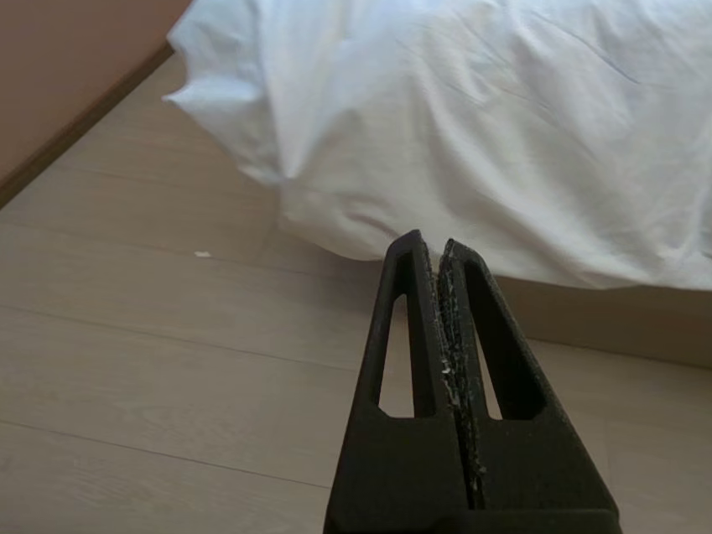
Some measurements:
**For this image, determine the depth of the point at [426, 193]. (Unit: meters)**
0.588 m

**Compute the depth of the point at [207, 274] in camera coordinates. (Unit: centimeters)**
105.4 cm

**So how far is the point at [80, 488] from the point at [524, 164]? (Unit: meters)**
0.718 m

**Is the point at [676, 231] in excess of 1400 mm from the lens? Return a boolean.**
False

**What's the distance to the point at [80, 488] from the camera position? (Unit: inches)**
29.9 in

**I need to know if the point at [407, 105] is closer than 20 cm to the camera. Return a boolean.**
False

